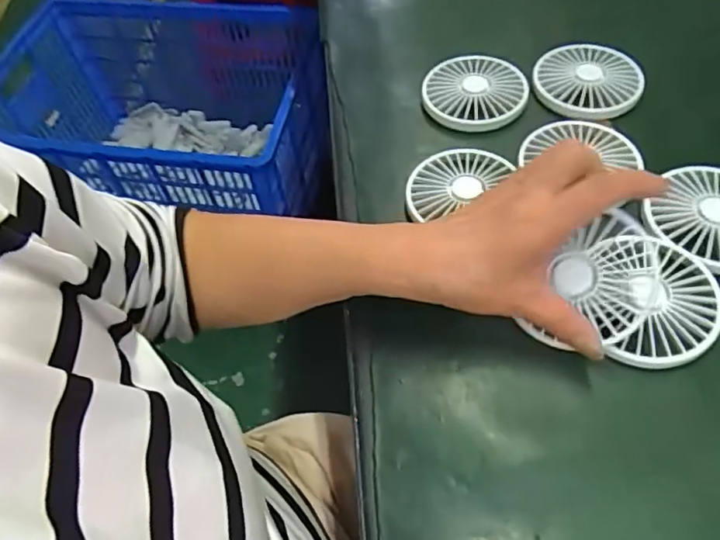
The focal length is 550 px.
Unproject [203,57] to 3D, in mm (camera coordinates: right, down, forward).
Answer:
(-342, -465, 1200)

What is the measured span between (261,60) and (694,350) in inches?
42.42

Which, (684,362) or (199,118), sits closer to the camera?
(684,362)

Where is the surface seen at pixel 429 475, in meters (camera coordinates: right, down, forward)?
(0.039, 0.115, 0.306)

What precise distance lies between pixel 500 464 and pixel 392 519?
6.7 centimetres

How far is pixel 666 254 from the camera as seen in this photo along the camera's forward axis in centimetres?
35.7

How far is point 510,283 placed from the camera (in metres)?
0.30

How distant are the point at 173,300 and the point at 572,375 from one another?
0.26 m

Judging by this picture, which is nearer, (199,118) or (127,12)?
(127,12)

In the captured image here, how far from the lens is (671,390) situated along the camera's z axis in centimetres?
32.0

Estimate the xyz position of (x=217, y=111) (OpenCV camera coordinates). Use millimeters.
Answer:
(-346, -386, 1333)

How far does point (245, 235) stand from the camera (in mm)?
368

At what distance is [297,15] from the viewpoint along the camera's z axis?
3.644 ft

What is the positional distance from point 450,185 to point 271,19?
889 mm

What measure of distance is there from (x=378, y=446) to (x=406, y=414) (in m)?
0.03

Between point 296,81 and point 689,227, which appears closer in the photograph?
point 689,227

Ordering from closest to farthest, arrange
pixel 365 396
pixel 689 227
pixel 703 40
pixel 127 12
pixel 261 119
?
1. pixel 365 396
2. pixel 689 227
3. pixel 703 40
4. pixel 127 12
5. pixel 261 119

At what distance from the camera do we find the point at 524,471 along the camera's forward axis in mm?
304

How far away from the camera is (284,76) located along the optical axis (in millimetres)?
1184

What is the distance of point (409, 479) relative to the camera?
30.7cm

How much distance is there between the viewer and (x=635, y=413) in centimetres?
31.5

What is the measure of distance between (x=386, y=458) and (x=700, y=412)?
0.18 meters

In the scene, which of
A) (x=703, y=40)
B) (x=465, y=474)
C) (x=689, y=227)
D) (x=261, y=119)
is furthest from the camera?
(x=261, y=119)
